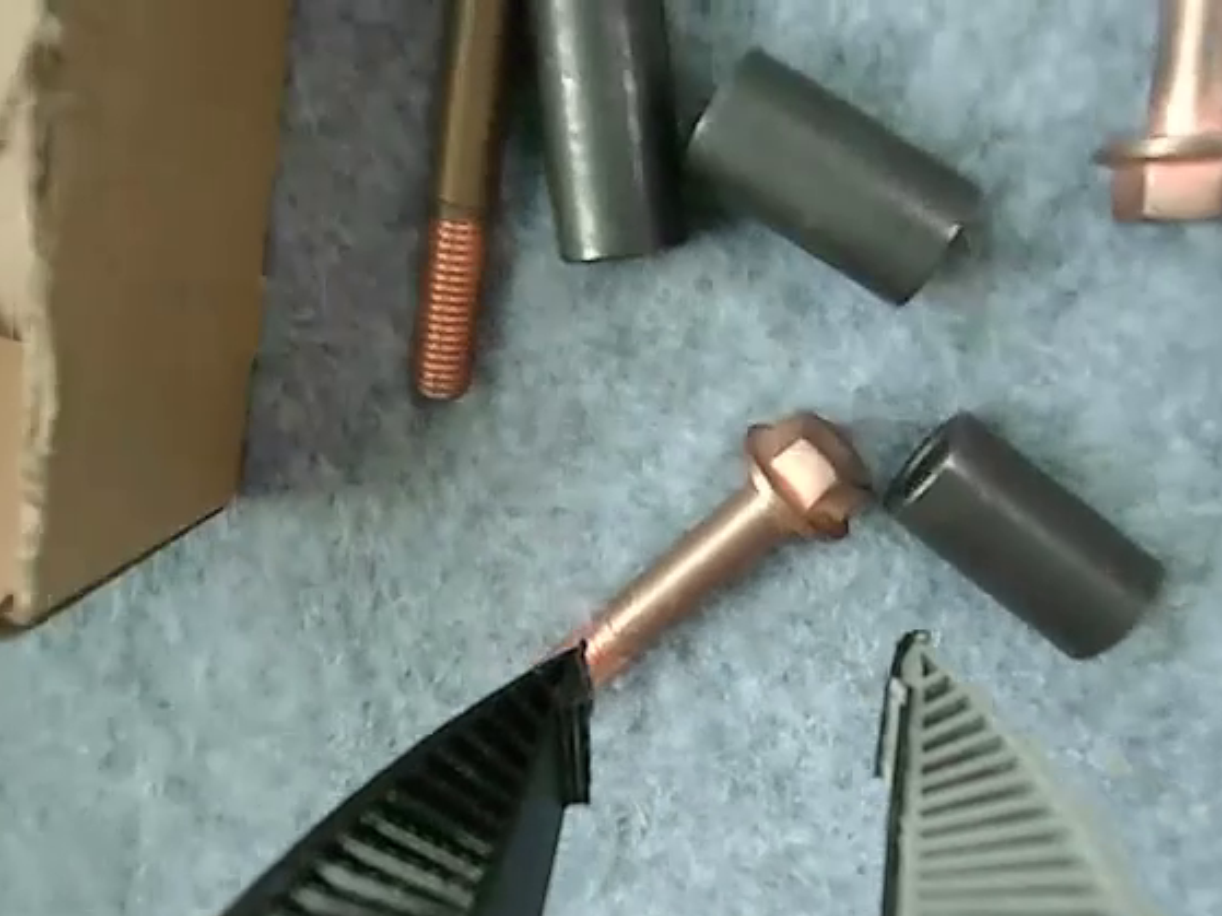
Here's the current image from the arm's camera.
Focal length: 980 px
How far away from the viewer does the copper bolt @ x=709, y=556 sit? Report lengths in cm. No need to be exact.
15 cm
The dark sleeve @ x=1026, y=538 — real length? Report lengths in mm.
37 mm
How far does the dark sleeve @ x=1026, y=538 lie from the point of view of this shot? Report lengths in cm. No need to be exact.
13 cm
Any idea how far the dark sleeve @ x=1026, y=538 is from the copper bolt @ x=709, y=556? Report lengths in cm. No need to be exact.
4 cm
